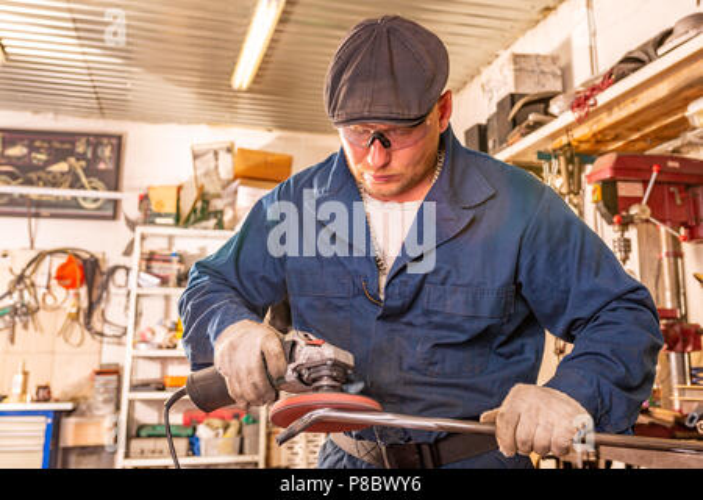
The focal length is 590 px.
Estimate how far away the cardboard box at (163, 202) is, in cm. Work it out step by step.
Opposite edges: (163, 185), (163, 224)
Real span ~ 31.7 cm
Span in pixels = 224 - 185 = 39 px
Depth = focal length * real span / span in pixels = 590 * 31.7 / 39 = 479.6 cm
